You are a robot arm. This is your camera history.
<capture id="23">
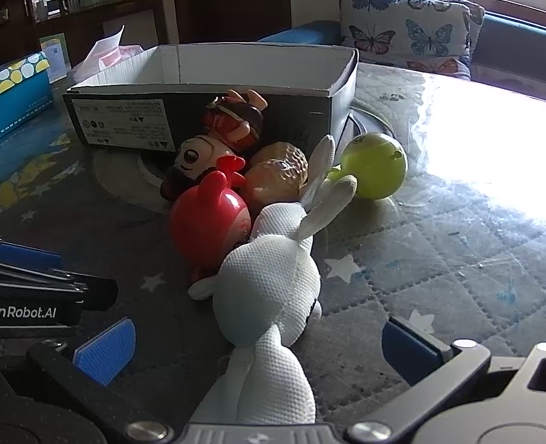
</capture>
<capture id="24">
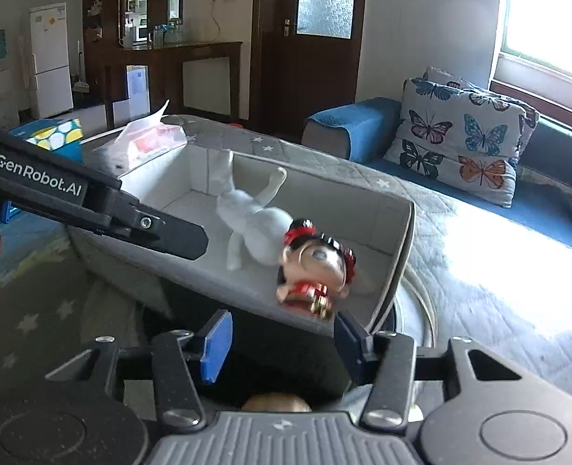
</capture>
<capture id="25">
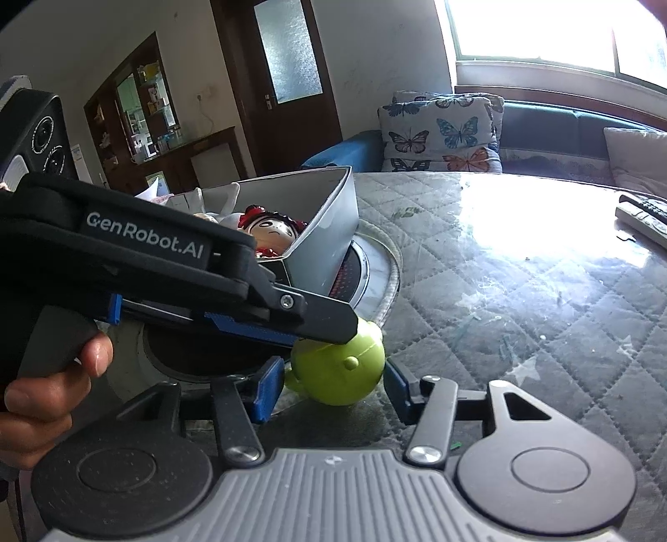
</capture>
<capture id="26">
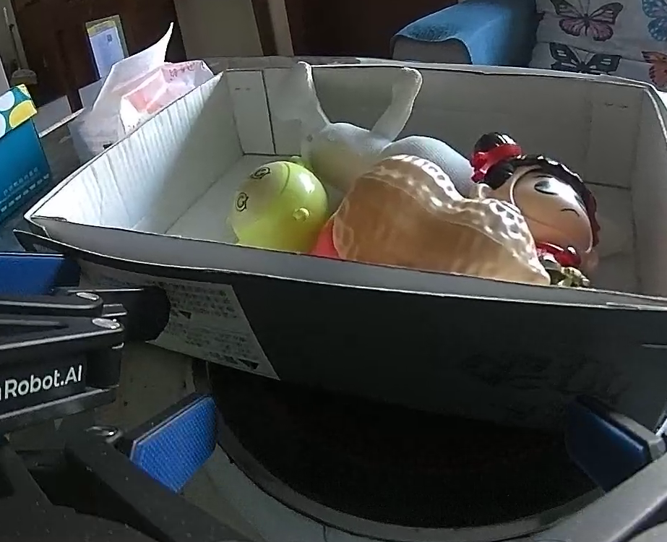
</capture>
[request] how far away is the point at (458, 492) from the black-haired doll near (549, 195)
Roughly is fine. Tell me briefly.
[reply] Estimated: 5 inches.
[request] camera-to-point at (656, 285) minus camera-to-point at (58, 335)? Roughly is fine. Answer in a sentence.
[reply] Depth difference is 3 inches.
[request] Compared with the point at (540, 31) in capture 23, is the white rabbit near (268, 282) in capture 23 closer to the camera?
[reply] yes
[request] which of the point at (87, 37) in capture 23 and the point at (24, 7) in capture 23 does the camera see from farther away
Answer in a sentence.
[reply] The point at (24, 7) in capture 23 is more distant.
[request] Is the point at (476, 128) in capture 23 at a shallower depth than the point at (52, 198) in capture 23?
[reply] no
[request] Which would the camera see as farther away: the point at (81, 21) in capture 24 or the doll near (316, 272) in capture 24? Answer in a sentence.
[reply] That's the point at (81, 21) in capture 24.
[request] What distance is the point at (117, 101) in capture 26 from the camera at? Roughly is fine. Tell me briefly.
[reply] Estimated at 16 inches.
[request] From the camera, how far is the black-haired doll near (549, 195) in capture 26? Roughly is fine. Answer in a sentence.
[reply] The black-haired doll near (549, 195) in capture 26 sits about 8 inches away.
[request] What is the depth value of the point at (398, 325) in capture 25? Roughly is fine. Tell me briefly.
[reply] About 8 inches from the camera.
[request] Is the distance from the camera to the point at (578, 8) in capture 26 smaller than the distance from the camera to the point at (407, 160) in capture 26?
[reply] no
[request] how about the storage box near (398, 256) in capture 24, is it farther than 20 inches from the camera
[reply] no
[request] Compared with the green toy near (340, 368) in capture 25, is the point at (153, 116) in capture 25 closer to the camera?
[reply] no
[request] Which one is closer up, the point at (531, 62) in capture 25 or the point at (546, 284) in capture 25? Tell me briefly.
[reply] Should be the point at (546, 284) in capture 25.
